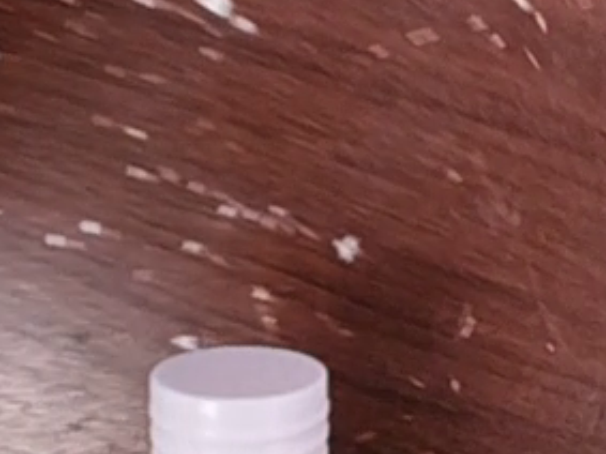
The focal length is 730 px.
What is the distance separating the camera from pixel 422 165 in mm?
112

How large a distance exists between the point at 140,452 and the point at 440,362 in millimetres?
50

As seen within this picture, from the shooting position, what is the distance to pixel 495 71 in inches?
4.42

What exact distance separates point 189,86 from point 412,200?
0.039 meters

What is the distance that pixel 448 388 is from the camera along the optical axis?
11.2 centimetres

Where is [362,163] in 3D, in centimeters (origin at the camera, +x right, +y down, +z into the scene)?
(0.9, -1.0, 11.2)

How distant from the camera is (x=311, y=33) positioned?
0.112m

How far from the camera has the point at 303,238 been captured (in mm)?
112

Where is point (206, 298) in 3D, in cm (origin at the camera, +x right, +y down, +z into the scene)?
(-1.5, 1.1, 11.2)

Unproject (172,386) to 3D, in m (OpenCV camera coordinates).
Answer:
(-0.014, 0.017, 0.074)

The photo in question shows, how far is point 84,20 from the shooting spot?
11.1 centimetres

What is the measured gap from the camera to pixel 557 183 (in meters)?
0.112

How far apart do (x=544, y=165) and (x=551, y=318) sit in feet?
0.079

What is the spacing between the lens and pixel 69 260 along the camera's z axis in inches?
4.38

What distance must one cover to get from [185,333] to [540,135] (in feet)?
0.212

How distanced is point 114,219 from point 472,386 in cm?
6.3

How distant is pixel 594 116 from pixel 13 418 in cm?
10.8

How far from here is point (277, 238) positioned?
0.112 metres
